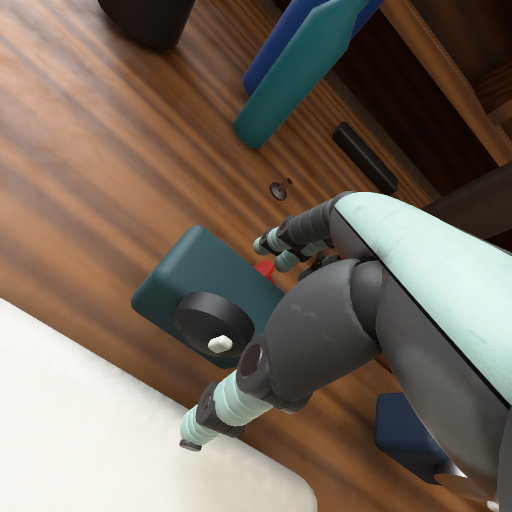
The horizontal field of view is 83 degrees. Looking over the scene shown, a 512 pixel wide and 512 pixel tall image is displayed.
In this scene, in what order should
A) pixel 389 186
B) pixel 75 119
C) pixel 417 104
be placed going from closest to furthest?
1. pixel 75 119
2. pixel 389 186
3. pixel 417 104

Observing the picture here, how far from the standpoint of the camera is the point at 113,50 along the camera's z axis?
1.053 ft

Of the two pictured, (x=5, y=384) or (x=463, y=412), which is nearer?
(x=463, y=412)

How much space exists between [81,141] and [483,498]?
0.438m

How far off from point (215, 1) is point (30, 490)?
2.269 feet

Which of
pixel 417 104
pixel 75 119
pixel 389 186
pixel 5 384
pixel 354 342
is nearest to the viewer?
pixel 354 342

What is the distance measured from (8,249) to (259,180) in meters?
0.272

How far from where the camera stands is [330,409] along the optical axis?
293 millimetres

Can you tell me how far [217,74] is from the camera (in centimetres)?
42.6

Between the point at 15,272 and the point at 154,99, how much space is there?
9.43 inches

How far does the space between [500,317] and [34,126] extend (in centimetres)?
31.2

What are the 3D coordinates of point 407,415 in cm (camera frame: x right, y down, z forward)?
(13.5, 14.2, 25.5)

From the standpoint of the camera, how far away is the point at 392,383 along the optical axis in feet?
1.211

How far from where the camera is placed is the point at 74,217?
0.223 meters

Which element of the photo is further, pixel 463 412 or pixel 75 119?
pixel 75 119

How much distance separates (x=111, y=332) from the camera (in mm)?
205

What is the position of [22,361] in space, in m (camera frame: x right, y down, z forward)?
(-0.103, 0.047, 0.126)

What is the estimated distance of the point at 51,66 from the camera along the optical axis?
0.873ft

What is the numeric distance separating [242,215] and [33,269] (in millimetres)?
203

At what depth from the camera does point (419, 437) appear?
23.6 centimetres

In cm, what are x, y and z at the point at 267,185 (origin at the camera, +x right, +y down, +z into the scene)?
(1.6, -9.5, 38.6)

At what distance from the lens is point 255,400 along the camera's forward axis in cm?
9.9

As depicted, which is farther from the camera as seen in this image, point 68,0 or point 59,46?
point 68,0
